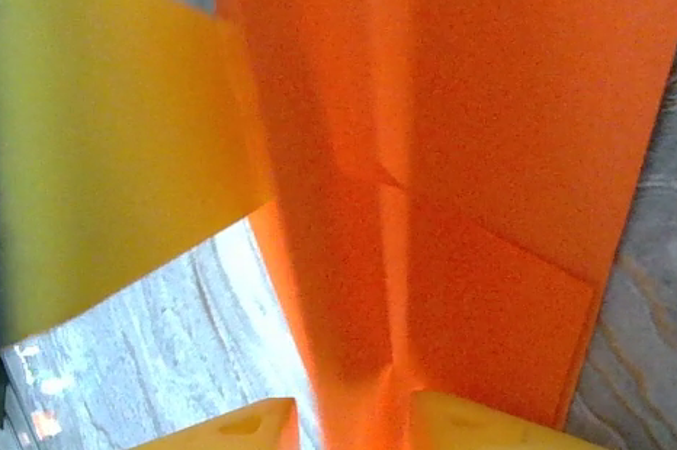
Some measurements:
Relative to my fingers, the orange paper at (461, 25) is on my right.
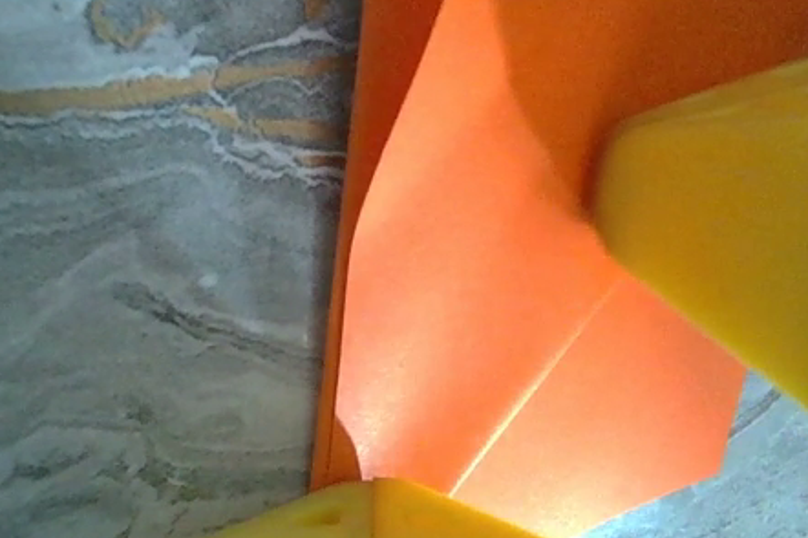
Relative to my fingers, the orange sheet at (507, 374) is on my right.
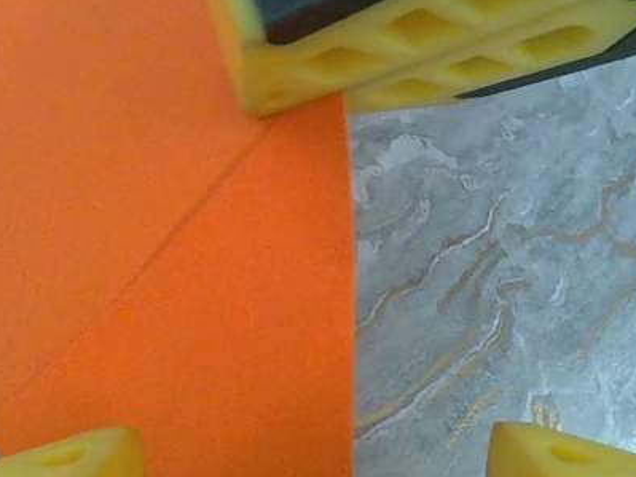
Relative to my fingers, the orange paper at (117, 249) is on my left.
